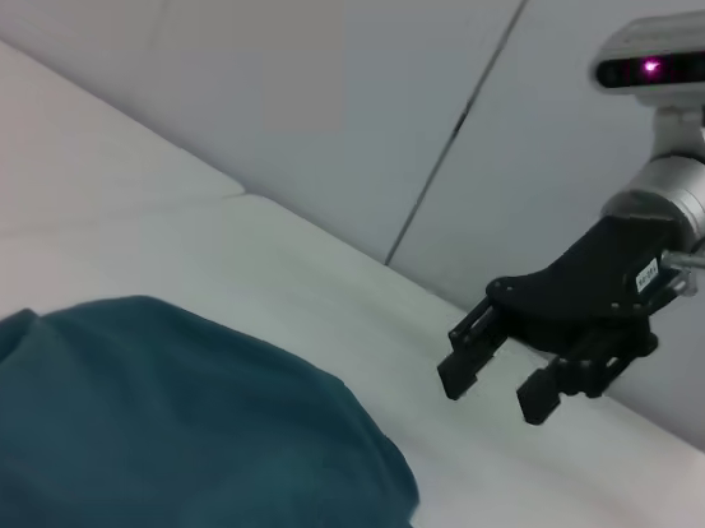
What depth does the camera see the shirt near x=153, y=453 at? Round it. Don't use digits.

thirty-two centimetres

Tell me if the surface at x=59, y=80 is farther away than the surface at x=203, y=241. Return a boolean.

true

How distant is the shirt near x=153, y=453 from the surface at x=203, y=241? Round it. Don't use digits.

forty centimetres

camera to the surface at x=457, y=190 distance pls
Round it. Don't use digits.

eighty-four centimetres

what depth is the surface at x=444, y=324 at
Round it. Don't use digits.

seventy-nine centimetres

